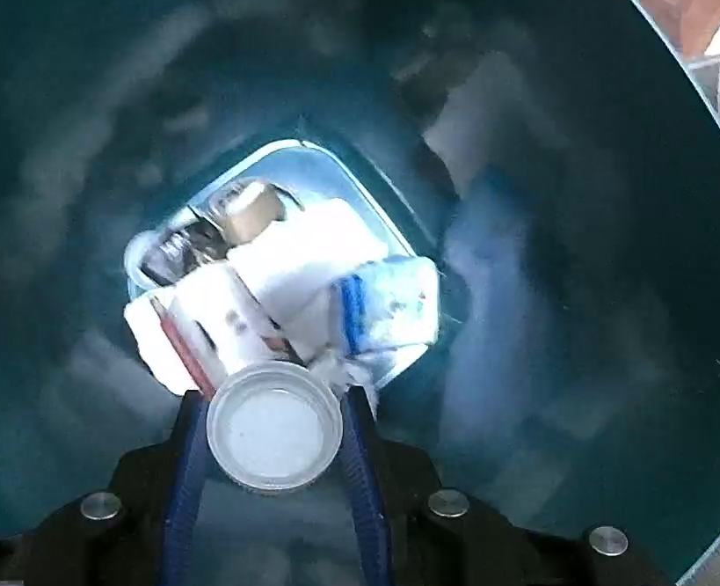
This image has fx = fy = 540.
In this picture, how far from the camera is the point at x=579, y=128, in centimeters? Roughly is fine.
Roughly 14 centimeters
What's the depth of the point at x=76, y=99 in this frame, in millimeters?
Roughly 178 millimeters
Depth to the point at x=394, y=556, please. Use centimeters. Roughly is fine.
Roughly 7 centimeters
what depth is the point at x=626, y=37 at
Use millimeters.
Roughly 98 millimeters
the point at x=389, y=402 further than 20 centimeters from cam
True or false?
True
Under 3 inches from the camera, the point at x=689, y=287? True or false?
False
